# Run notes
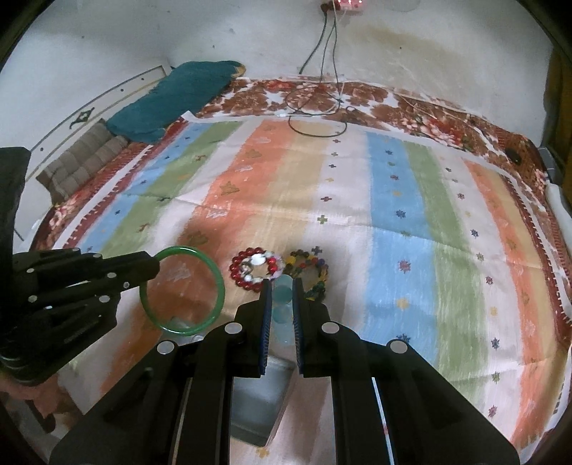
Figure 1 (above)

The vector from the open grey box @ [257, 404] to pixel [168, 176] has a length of 0.507 metres.
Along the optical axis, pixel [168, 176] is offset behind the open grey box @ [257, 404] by 0.285 metres.
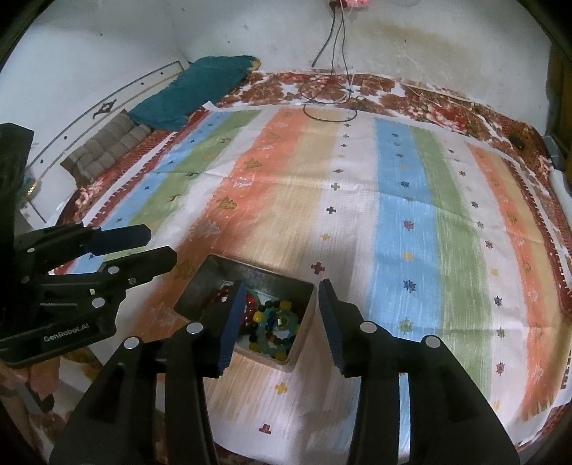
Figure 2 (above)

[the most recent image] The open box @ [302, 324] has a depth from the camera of 0.203 metres.
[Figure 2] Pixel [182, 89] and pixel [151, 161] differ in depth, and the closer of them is pixel [151, 161].
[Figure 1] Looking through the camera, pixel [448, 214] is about 0.362 metres away.
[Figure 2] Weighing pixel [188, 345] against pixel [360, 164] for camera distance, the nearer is pixel [188, 345].
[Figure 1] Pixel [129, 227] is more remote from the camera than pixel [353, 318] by 0.122 metres.
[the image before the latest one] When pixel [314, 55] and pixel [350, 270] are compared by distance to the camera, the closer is pixel [350, 270].
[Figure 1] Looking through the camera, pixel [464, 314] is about 0.235 metres away.
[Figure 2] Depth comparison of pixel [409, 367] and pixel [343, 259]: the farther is pixel [343, 259].
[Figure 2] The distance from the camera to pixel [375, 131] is 0.541 metres.
